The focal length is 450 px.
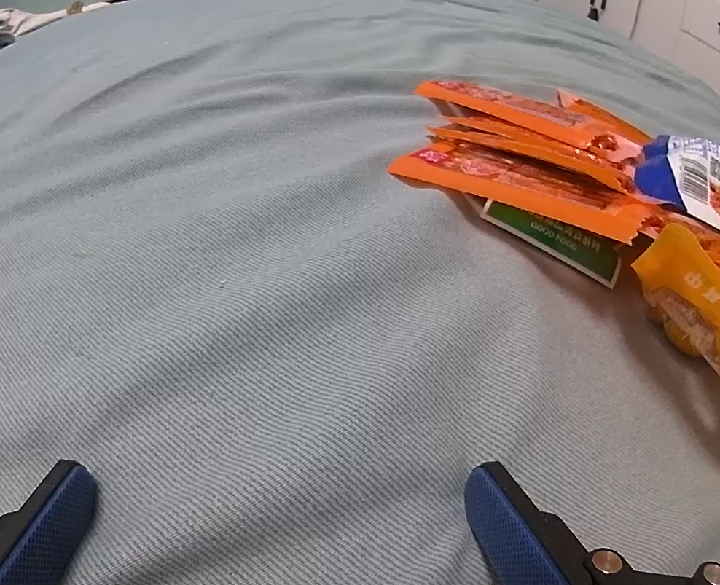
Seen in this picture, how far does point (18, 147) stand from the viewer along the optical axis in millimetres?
205

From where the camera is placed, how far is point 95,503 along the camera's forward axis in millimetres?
84

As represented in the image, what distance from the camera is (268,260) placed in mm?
146

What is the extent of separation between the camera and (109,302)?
0.127 metres

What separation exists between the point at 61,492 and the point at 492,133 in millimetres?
224

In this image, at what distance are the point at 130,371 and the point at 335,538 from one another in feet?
0.231

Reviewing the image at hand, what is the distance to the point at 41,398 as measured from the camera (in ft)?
0.328

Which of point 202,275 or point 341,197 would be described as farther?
point 341,197

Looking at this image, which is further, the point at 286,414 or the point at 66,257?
the point at 66,257

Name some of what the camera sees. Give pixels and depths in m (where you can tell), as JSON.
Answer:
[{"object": "flat green card-like packet", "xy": [553, 236], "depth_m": 0.162}, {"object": "pale blue-green bedsheet", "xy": [214, 312], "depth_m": 0.128}, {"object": "barcode", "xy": [694, 177]}]

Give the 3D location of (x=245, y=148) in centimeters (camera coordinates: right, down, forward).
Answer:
(-5.1, -6.9, 19.9)

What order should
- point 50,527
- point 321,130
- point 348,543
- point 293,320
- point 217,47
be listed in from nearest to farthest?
1. point 50,527
2. point 348,543
3. point 293,320
4. point 321,130
5. point 217,47

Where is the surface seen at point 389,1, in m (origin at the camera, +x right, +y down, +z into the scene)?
(0.056, -0.385, 0.509)

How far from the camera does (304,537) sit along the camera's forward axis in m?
0.087

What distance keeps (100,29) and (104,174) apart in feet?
1.462

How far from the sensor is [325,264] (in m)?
0.147

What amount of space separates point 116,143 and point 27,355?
13.7cm

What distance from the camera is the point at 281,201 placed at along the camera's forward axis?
170mm
